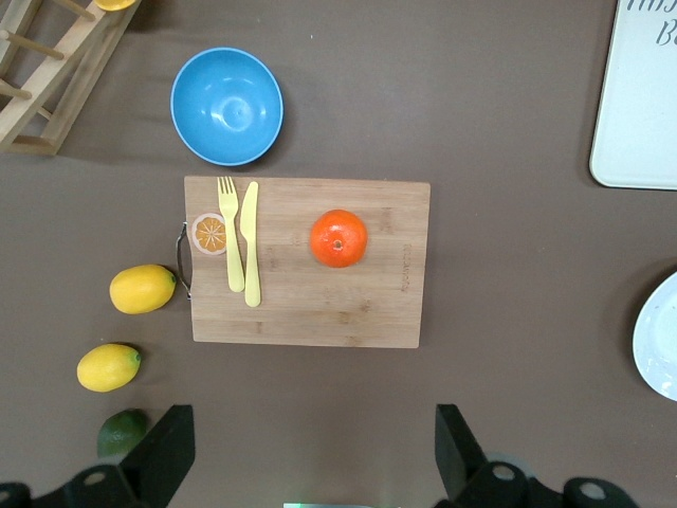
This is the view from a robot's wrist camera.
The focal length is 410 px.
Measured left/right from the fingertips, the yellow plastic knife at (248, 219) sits 12 centimeters to the left.
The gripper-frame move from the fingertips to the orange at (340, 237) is 1 centimeter to the right, 6 centimeters up and 35 centimeters forward.
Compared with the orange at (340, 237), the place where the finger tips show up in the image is lower.
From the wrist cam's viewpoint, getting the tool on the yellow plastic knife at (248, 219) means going up.
